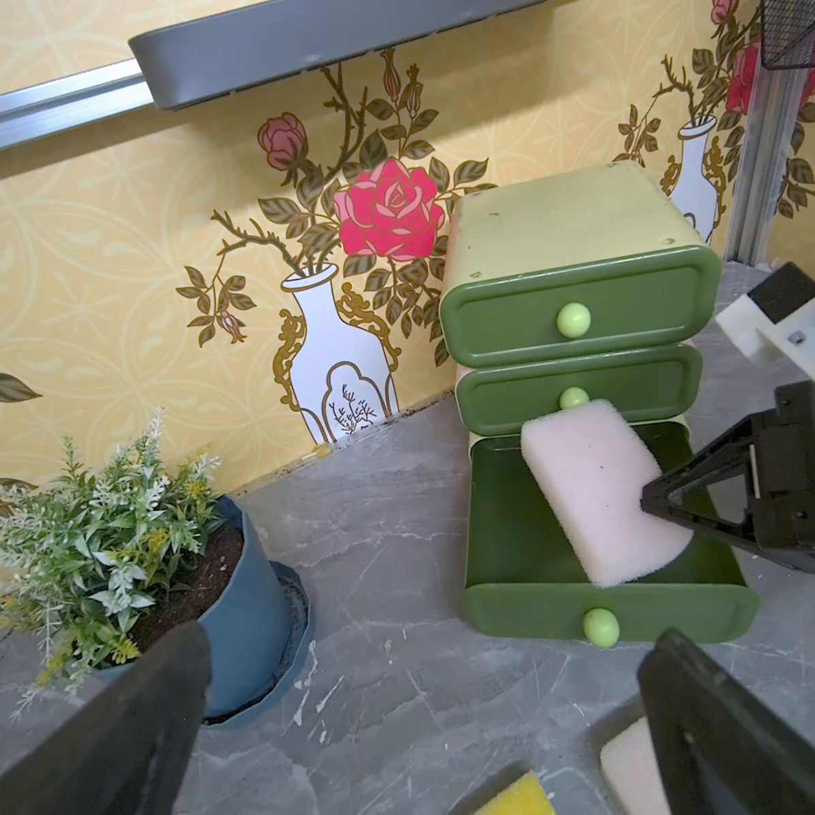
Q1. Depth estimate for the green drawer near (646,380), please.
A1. 355 mm

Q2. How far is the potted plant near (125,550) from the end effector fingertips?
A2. 260 mm

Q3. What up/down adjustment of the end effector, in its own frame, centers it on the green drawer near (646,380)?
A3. down by 63 mm

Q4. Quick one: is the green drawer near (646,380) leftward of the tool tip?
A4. nope

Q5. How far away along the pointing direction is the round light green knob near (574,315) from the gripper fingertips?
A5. 253 mm

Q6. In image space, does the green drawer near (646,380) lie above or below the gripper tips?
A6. above

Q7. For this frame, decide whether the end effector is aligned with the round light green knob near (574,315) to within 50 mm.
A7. nope

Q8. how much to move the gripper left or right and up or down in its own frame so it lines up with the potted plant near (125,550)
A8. left by 180 mm, down by 118 mm

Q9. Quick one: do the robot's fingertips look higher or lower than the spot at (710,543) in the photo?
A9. lower

